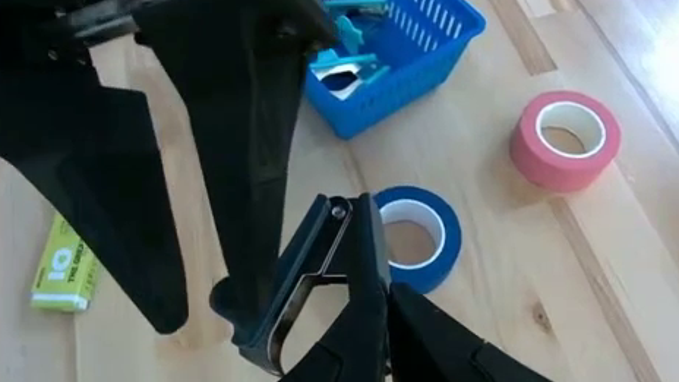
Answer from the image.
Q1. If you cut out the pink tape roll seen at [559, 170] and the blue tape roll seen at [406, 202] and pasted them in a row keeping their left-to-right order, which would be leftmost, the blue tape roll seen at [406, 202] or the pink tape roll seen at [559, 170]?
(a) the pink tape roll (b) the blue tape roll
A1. (b) the blue tape roll

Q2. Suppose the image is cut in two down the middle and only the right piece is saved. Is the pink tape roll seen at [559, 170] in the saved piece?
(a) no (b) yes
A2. (b) yes

